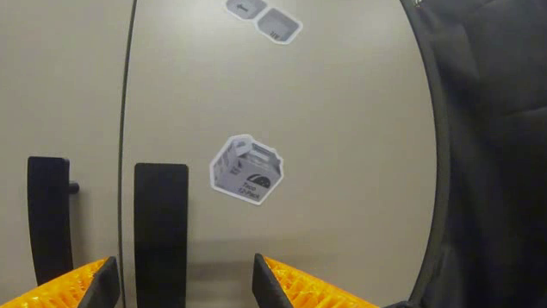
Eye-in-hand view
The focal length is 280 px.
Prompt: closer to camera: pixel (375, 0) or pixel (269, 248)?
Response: pixel (269, 248)

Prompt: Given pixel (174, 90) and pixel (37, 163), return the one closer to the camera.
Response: pixel (37, 163)

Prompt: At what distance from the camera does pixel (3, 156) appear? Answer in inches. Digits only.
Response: 5.5

